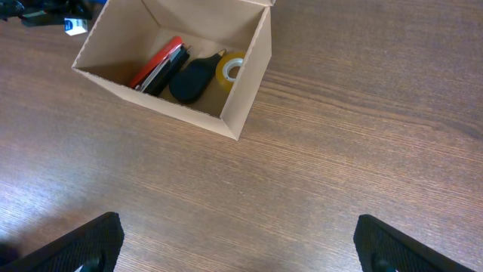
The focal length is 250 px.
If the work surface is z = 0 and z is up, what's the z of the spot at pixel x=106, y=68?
About 2.4 inches

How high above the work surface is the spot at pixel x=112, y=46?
About 2.8 inches

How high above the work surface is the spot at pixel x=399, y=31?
About 0.0 inches

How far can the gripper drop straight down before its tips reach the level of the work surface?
About 8.9 inches

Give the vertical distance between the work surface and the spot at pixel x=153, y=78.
About 0.7 inches

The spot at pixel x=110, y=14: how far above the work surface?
About 3.7 inches

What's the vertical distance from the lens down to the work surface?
About 12.8 inches

